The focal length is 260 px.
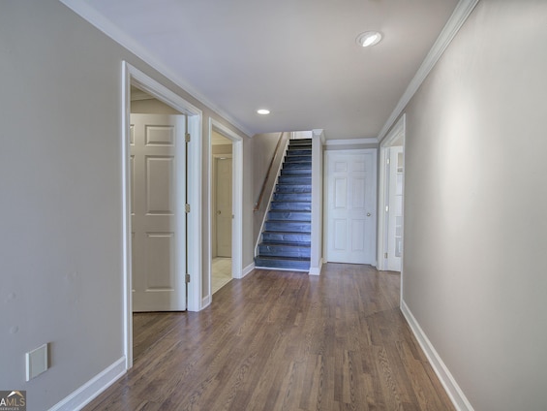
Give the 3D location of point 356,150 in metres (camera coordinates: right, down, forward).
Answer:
(1.51, -0.99, 4.75)

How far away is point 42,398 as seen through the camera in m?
1.30

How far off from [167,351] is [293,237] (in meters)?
3.09

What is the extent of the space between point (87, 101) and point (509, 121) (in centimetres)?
210

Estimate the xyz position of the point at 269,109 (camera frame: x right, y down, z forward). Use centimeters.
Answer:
(-4, -114, 312)

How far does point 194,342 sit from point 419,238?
2096 mm

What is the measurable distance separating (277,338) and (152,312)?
4.67 ft

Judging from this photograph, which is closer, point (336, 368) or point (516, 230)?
point (516, 230)

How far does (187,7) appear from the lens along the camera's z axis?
1476 mm

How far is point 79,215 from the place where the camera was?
150cm

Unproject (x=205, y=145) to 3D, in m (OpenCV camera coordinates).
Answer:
(-0.74, -0.65, 2.89)

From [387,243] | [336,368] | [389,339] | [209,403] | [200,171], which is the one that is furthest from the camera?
[387,243]

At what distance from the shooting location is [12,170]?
1186mm

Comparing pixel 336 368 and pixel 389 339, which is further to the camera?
pixel 389 339

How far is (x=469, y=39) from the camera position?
1.40m

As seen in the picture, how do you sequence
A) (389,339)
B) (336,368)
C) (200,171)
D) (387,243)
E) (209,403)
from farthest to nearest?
(387,243) > (200,171) > (389,339) > (336,368) > (209,403)

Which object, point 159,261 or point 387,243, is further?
point 387,243

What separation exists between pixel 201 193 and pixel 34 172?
1.60m

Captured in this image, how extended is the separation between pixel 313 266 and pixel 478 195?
305 cm

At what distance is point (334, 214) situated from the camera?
4895mm

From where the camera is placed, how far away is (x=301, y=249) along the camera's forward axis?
4.63 metres

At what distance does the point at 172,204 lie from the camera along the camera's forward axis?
2.72 metres

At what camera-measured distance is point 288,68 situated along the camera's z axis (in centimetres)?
211
